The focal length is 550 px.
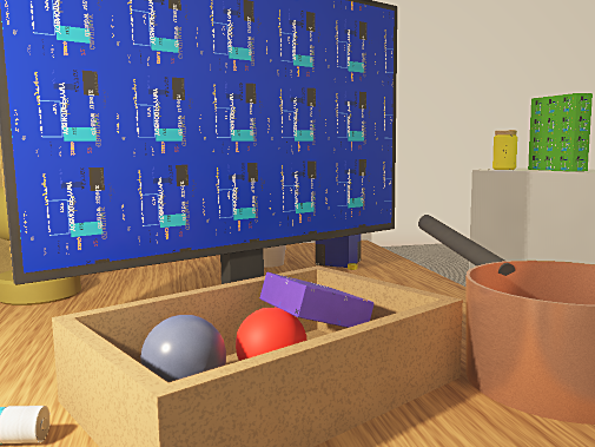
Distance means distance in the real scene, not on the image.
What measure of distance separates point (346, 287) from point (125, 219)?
266mm

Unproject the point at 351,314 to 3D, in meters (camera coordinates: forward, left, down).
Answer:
(0.499, -0.049, 0.083)

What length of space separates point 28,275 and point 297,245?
27.32 inches

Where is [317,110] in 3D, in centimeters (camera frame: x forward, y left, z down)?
(79.8, -2.9, -16.4)

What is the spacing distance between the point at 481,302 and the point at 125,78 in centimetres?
44.7

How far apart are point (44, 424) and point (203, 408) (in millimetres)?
156

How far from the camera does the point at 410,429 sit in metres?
0.418

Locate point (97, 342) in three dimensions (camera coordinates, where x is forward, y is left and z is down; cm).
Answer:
(40.3, 14.6, 8.7)

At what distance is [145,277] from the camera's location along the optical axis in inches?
36.67

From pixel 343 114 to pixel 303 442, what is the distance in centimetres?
54.8

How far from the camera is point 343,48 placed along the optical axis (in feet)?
2.679

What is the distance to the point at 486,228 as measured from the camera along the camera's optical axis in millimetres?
1687

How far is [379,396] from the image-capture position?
0.439 m

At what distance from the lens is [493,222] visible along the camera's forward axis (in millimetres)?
1668

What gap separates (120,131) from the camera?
624 mm

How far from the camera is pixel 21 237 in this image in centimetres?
57.2

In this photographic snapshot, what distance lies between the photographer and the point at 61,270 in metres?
0.600

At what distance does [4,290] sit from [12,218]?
0.259m
